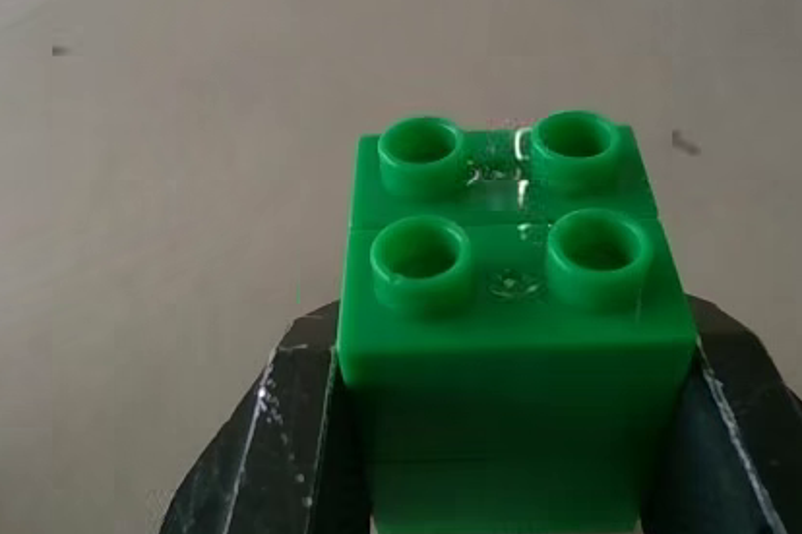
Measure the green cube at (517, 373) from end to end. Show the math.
True size ≈ 4.5 cm
Edge pixels: (511, 131), (521, 532)
Size in the image = sqrt((521 - 511)^2 + (532 - 131)^2) = 401 px
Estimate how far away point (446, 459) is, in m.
0.080
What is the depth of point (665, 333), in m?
0.069
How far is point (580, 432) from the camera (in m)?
0.076
